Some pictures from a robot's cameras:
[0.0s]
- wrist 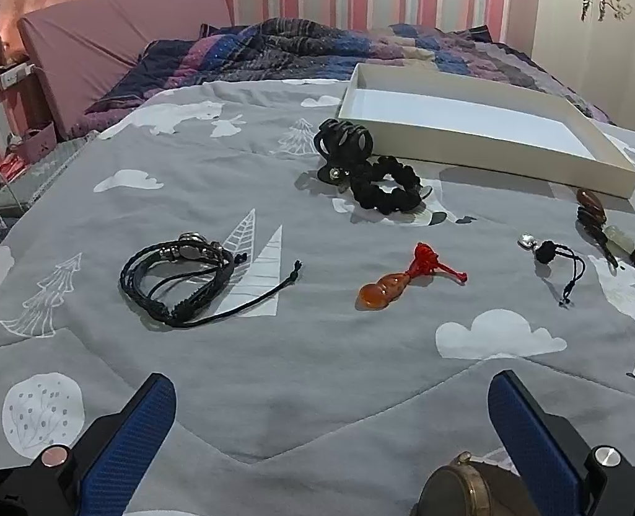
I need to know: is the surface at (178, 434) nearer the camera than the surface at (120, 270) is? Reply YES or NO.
YES
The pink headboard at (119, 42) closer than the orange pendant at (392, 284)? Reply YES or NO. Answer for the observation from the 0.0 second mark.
NO
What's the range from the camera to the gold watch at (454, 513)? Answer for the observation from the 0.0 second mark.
10.4 centimeters
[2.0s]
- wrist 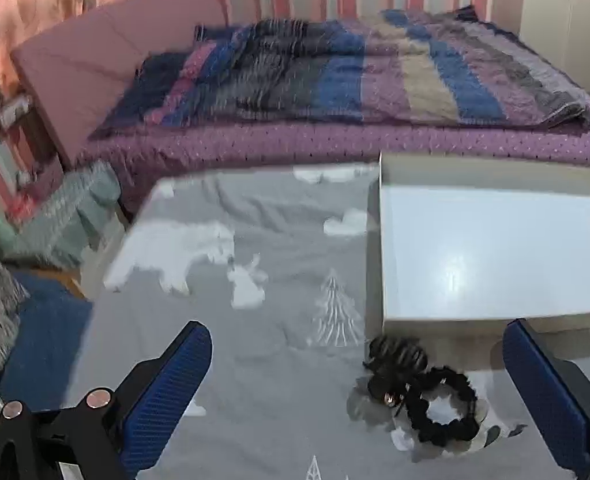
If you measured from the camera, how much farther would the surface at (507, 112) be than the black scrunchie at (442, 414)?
73.8 centimeters
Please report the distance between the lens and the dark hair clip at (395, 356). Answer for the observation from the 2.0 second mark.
23.8 centimeters
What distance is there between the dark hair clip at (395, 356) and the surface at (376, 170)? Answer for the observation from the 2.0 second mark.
28.2 centimeters
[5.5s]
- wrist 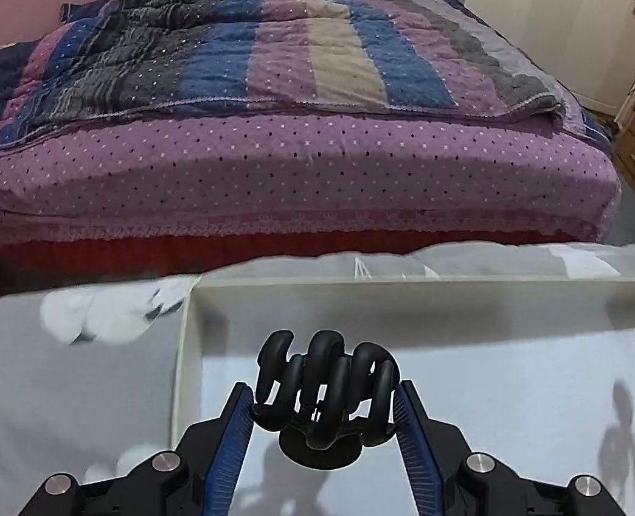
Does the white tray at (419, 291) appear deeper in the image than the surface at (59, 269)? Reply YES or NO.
NO
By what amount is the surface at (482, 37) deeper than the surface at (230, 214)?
31.1 centimeters
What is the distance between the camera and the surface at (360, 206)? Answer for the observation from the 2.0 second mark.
41.1 centimeters
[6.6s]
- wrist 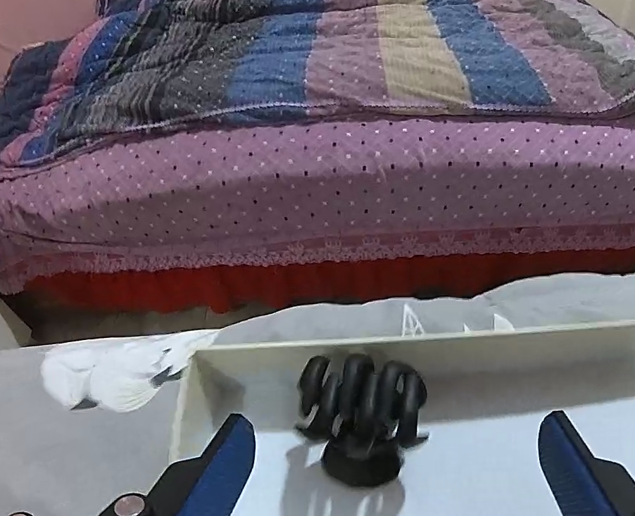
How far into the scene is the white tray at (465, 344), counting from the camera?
15.8 centimeters
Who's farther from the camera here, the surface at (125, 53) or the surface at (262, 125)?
the surface at (125, 53)
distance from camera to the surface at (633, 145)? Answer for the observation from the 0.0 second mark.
44.0 centimeters
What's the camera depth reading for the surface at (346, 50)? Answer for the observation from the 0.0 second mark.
161.2 centimeters
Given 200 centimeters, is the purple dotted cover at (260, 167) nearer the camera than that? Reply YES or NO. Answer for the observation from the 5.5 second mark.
YES
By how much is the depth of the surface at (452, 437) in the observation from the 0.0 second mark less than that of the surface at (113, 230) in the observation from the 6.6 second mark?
72.2 centimeters
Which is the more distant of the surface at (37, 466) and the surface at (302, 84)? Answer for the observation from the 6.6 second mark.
the surface at (302, 84)
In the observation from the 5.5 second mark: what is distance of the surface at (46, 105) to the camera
79.5 centimeters
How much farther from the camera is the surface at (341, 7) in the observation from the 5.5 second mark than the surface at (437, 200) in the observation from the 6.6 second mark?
40.0 centimeters
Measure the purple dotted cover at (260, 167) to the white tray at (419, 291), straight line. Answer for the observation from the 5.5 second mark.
66.1 centimeters
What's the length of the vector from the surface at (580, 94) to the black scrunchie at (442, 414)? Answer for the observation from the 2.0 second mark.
133.9 centimeters
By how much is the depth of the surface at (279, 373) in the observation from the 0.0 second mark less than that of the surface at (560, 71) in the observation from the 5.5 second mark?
174.6 centimeters
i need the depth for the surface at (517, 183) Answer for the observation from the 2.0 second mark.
39.8 centimeters
